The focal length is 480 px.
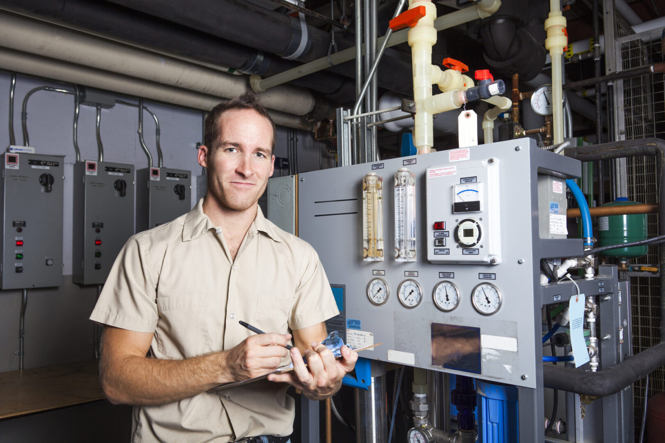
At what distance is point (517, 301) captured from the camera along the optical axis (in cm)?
139

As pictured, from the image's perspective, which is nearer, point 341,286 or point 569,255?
point 569,255

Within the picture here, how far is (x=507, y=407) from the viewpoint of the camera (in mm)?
1541

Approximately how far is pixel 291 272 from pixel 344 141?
32.0 inches

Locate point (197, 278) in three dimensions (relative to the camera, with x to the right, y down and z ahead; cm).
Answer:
(-38, 16, 133)

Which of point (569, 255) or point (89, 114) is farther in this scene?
point (89, 114)

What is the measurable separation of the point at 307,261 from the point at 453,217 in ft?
1.61

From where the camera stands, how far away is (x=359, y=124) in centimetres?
213

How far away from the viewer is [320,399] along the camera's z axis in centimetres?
132

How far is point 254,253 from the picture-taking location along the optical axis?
1434mm

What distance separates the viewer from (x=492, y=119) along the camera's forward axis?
2215 mm

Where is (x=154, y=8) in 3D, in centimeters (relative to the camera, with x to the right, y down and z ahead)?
(-82, -99, 220)

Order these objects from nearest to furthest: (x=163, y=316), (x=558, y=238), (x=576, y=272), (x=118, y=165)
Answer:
(x=163, y=316) < (x=558, y=238) < (x=576, y=272) < (x=118, y=165)

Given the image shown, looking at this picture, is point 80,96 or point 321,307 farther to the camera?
point 80,96

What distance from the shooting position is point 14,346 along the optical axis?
333cm

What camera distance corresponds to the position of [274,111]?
4.19 metres

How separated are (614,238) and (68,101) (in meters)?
3.83

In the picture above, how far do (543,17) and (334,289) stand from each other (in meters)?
2.14

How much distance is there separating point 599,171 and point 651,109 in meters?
0.55

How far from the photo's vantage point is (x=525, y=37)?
273 cm

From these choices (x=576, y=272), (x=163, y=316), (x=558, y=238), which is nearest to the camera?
(x=163, y=316)

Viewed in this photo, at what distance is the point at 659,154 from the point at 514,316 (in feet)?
2.76

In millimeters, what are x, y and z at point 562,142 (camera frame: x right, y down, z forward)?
(993, -341, 2055)
